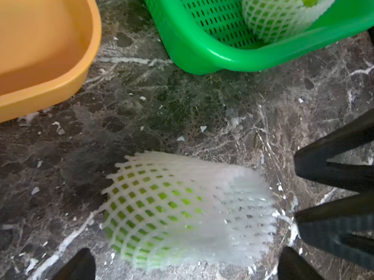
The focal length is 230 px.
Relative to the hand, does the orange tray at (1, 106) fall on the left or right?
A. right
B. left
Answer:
B.
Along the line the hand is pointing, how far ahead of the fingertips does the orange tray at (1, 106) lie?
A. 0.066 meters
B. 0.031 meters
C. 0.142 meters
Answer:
A.
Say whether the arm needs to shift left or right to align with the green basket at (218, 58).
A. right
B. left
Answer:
A.
